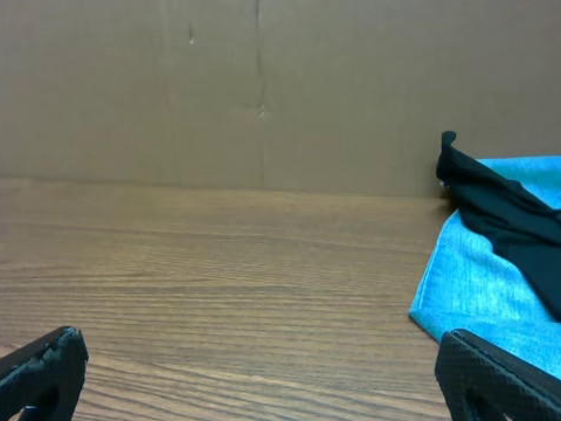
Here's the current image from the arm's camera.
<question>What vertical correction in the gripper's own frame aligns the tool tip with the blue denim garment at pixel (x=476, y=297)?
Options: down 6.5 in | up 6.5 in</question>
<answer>down 6.5 in</answer>
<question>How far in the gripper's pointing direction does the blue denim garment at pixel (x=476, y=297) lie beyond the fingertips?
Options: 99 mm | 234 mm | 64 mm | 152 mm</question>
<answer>234 mm</answer>
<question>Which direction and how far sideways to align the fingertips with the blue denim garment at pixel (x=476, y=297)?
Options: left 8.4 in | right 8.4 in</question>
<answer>right 8.4 in</answer>
